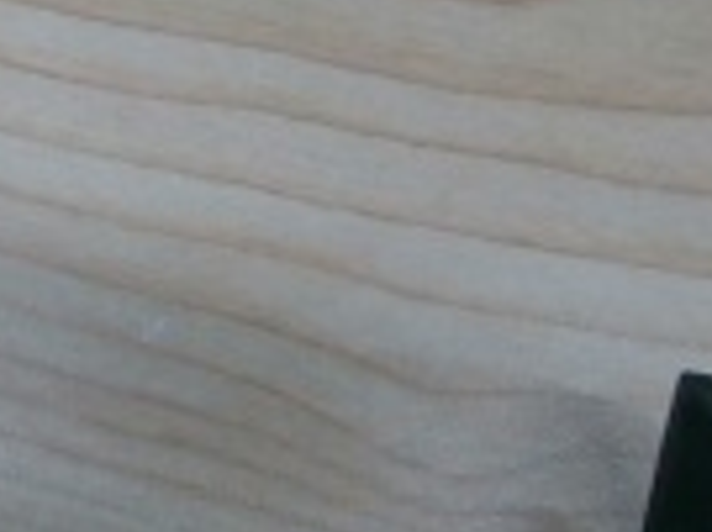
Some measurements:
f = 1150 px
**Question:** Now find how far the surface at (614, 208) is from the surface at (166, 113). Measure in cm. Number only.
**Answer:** 4.9

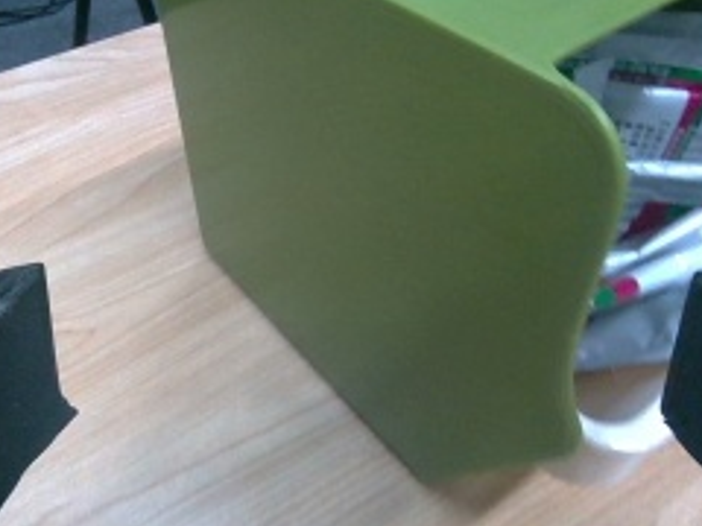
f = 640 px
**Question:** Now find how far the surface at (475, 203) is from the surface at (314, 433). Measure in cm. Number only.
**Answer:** 10.7

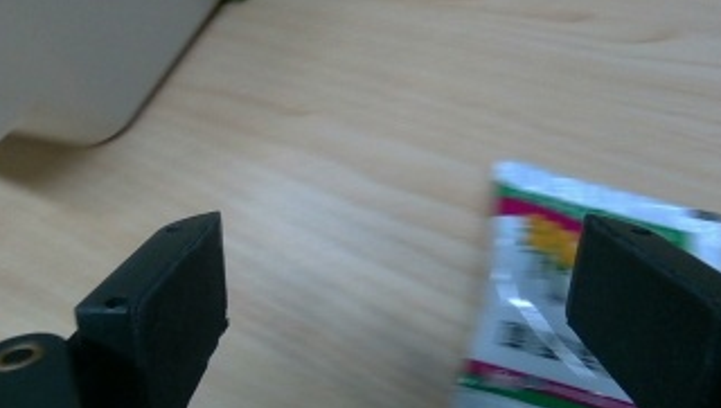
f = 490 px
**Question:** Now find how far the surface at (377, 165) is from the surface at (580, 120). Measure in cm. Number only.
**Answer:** 7.6

